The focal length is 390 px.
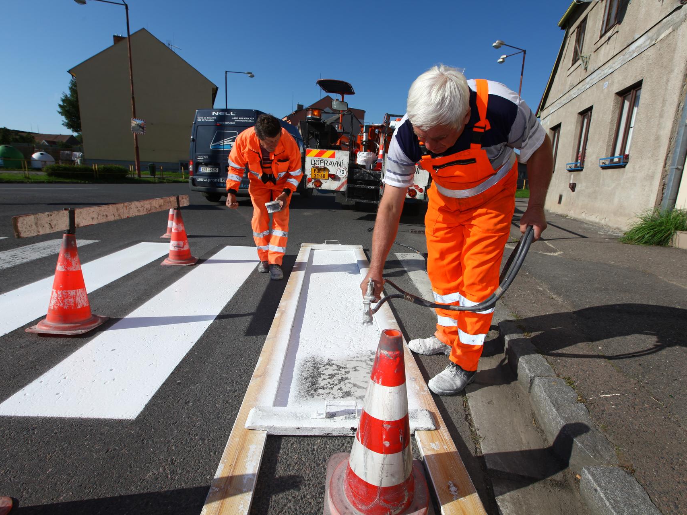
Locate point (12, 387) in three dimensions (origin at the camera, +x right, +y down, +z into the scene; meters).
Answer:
(-1.90, 0.75, 2.32)

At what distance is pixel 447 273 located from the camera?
2.60 meters

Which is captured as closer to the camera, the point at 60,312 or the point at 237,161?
the point at 60,312

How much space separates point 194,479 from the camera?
5.56 ft

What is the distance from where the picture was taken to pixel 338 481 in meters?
1.62

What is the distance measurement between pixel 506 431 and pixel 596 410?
484mm

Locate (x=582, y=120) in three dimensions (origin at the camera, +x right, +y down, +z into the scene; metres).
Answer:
(7.04, -4.01, 11.13)

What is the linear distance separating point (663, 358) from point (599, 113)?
917 centimetres

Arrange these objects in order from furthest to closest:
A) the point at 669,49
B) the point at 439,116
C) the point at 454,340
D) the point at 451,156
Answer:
the point at 669,49
the point at 454,340
the point at 451,156
the point at 439,116

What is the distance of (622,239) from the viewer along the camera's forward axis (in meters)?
6.47

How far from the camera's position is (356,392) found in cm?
227

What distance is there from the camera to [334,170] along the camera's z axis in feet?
31.9

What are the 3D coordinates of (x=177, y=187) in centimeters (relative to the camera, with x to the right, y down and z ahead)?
(-825, -348, 1973)

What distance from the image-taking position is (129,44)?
2079 cm

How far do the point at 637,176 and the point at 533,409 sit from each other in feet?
24.0

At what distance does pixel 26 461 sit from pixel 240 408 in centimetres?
91

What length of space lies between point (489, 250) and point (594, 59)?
11130mm

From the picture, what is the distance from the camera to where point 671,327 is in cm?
304

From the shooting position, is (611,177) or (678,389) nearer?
(678,389)

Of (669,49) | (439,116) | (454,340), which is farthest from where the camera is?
(669,49)

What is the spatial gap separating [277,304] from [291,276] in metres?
0.55

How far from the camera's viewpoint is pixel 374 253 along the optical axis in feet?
7.16

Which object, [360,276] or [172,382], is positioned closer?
[172,382]
